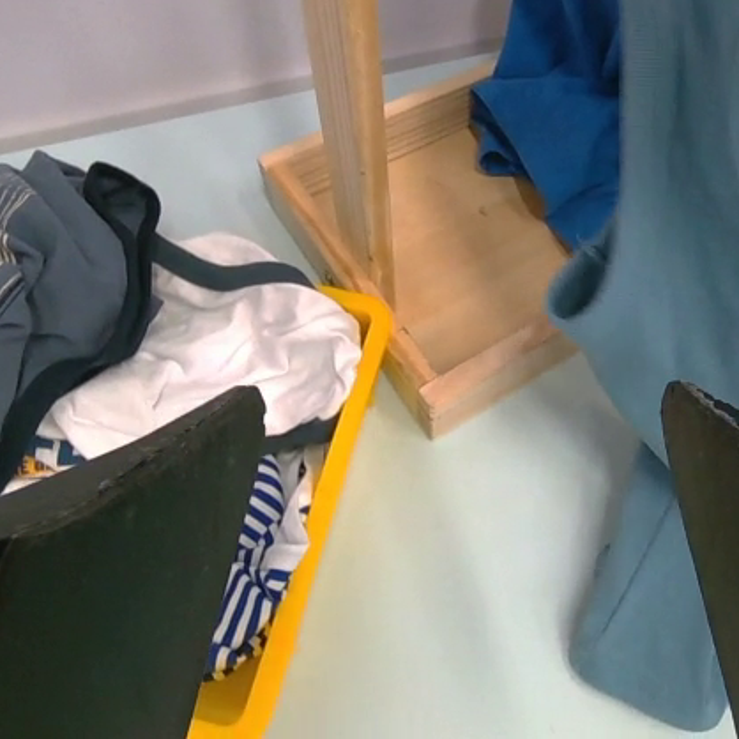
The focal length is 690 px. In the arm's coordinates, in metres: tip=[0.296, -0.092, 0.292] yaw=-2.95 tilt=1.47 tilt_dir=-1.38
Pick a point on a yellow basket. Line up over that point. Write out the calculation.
Yellow basket: pixel (237, 704)
Spot straight below the gripper: (444, 634)
Offset right in the picture ≈ -0.095 m
Offset up in the picture ≈ -0.040 m
Picture right, in the arm's axes = (cos(yaw), sin(yaw)) = (cos(-2.95), sin(-2.95)) = (-0.982, -0.190)
Picture up, in the arm's axes = (-sin(yaw), cos(yaw)) = (0.190, -0.982)
Move = offset right × picture right + offset up × picture up = -0.095 × (-0.982, -0.190) + (-0.040) × (0.190, -0.982) = (0.086, 0.057) m
Goal = tip + move = (0.296, -0.092) + (0.086, 0.057) = (0.382, -0.035) m
Length of the move = √(0.086² + 0.057²) = 0.103 m
Lined up before moving (within 0.02 m)? 0.103 ≥ 0.02, so no
